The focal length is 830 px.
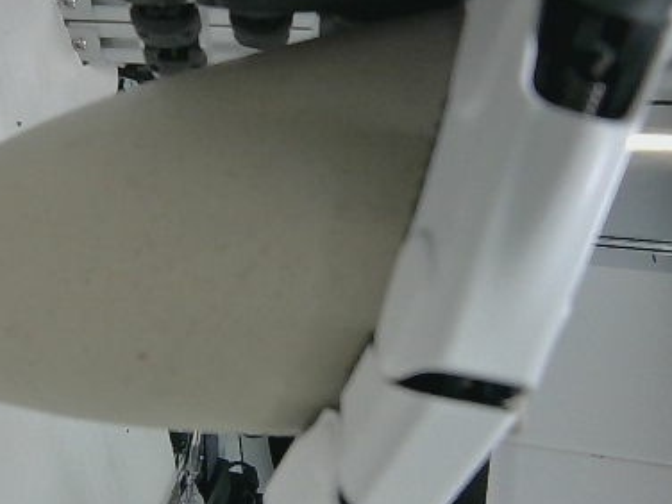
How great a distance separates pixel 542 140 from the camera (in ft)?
0.262

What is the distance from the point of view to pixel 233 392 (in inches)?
4.70

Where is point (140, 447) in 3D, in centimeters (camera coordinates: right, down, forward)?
(-19.0, 19.0, 79.4)

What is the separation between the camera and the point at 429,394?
97 millimetres

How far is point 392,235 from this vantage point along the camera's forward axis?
108mm

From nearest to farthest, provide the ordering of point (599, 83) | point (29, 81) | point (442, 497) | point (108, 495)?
point (599, 83)
point (442, 497)
point (29, 81)
point (108, 495)

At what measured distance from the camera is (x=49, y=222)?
0.124 meters

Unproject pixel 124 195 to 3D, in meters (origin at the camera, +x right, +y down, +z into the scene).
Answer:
(-0.031, -0.008, 0.120)

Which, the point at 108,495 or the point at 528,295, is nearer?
the point at 528,295

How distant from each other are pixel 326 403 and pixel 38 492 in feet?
1.818

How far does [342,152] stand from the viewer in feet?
0.366

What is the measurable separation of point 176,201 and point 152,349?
0.022 m

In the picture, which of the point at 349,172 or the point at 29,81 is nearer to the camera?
the point at 349,172

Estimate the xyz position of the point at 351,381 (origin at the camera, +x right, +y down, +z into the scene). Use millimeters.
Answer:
(2, 17, 109)

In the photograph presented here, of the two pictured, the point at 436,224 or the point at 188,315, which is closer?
the point at 436,224

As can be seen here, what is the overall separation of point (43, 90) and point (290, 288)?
497 mm

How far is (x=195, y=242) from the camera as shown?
0.115m

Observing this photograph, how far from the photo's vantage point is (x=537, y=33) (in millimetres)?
77

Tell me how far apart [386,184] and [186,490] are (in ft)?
2.867

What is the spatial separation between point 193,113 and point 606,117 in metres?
0.064

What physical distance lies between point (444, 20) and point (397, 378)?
0.160 ft

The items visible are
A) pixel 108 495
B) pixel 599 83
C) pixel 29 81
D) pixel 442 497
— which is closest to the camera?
pixel 599 83

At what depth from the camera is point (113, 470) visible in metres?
0.737
